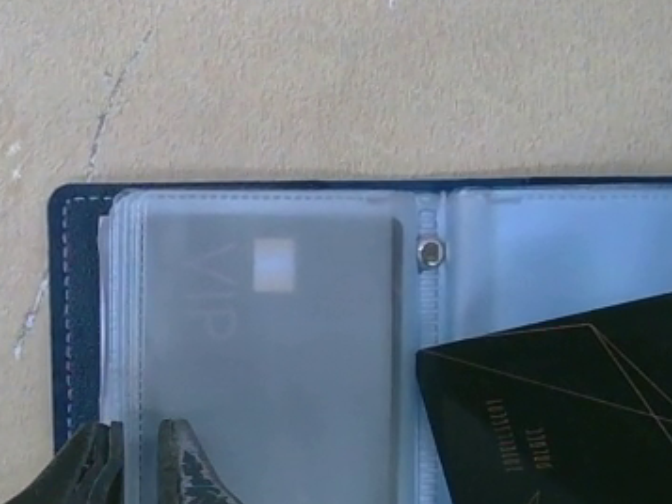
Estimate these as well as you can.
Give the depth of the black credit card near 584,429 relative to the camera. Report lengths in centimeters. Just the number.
15.5

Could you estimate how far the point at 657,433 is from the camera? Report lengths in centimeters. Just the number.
14.9

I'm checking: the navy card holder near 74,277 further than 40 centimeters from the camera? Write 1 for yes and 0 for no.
0

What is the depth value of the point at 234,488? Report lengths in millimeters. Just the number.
166

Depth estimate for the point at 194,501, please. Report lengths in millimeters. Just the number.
98

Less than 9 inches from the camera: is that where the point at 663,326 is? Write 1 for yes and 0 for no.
1

